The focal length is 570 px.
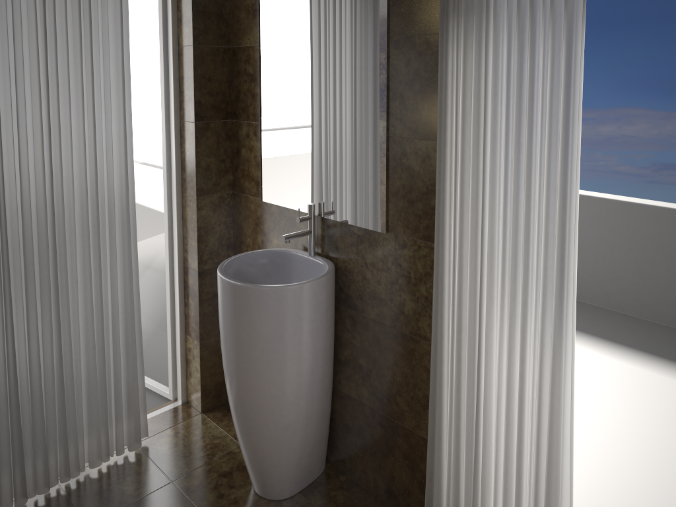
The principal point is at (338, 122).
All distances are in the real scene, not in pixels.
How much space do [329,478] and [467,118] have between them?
163 cm

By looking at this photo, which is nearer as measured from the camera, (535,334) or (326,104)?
(535,334)

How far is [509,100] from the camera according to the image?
1.69 meters

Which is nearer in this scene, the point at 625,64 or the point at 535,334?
the point at 535,334

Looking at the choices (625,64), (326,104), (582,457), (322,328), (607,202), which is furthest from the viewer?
(625,64)

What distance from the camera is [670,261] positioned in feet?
12.4

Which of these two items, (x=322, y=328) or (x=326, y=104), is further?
(x=326, y=104)

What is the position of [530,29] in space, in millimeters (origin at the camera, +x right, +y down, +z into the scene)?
(547, -264, 1623)

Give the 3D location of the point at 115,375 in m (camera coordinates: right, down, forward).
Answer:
(-0.94, 1.07, 2.42)

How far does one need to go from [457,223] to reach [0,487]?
196cm

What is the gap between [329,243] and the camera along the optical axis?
2.34m

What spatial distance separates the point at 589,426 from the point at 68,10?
298 centimetres

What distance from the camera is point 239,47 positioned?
272cm

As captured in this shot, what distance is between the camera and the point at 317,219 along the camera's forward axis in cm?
239

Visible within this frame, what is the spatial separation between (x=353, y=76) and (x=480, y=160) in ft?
2.06

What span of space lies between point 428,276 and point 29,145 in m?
1.56

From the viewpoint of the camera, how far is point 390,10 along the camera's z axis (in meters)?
2.03

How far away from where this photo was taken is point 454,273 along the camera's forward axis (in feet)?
6.11

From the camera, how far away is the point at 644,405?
2901 millimetres

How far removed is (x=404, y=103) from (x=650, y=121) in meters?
15.0

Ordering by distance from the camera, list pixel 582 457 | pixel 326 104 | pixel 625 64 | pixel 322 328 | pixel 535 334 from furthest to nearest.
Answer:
pixel 625 64
pixel 582 457
pixel 326 104
pixel 322 328
pixel 535 334

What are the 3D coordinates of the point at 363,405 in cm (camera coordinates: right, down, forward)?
(10, 112, 225)

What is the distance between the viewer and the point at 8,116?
2092mm
